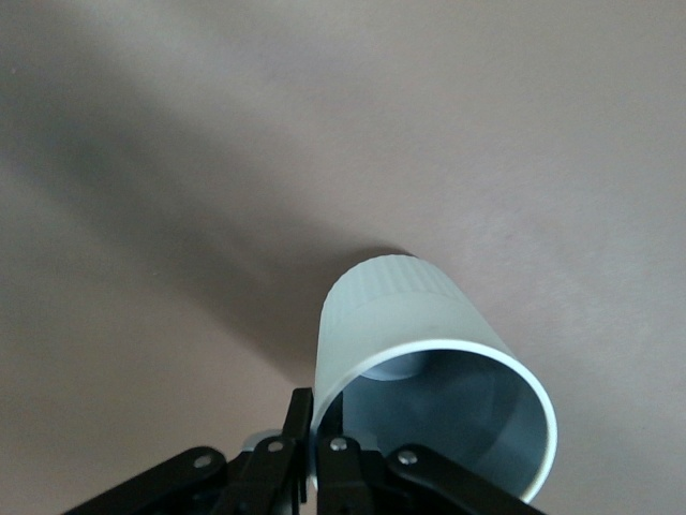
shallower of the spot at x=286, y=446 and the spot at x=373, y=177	The spot at x=286, y=446
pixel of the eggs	No eggs in view
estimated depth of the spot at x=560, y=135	0.21 meters
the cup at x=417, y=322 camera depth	0.13 meters
